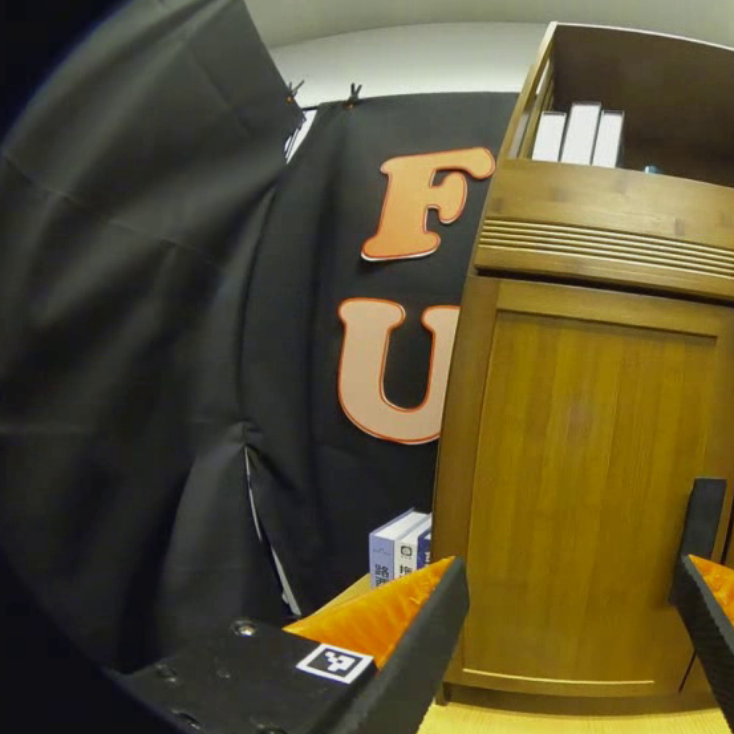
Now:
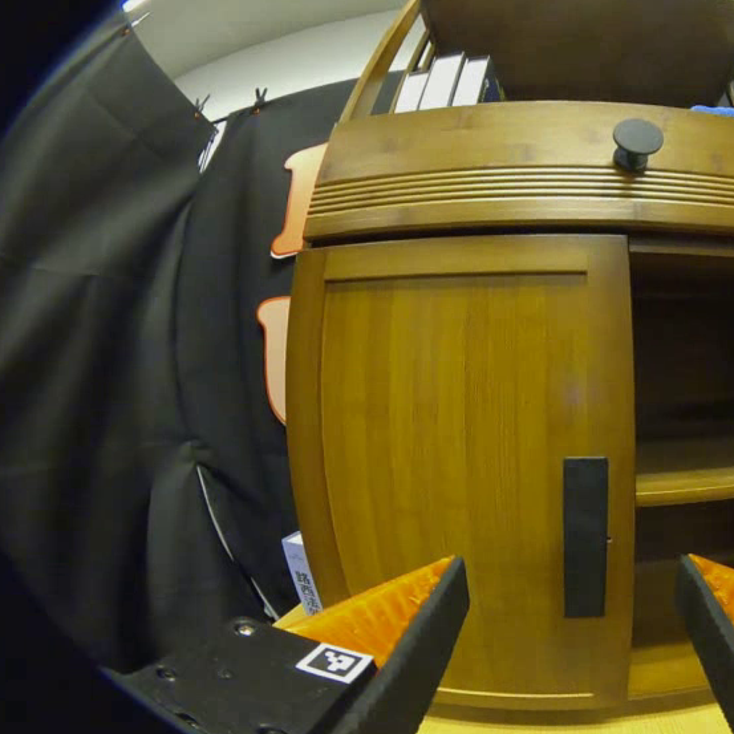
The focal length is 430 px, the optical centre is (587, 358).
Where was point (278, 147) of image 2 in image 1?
[373, 149]
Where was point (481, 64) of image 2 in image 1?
[616, 119]
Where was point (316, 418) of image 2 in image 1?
[475, 427]
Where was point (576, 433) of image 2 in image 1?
[696, 463]
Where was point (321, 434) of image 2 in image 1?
[478, 441]
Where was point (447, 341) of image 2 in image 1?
[605, 378]
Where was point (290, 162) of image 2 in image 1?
[386, 166]
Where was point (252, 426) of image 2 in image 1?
[310, 417]
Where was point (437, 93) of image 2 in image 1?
[579, 143]
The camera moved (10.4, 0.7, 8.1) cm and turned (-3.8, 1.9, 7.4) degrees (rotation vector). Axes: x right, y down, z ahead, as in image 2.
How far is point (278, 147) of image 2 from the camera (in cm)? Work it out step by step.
Match in image 1: (373, 149)
Lens distortion: too large to triangulate
Depth by eye ≈ 65.0 cm
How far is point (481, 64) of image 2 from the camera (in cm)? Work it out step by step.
Match in image 1: (616, 119)
Lens distortion: too large to triangulate
Depth by eye ≈ 39.6 cm
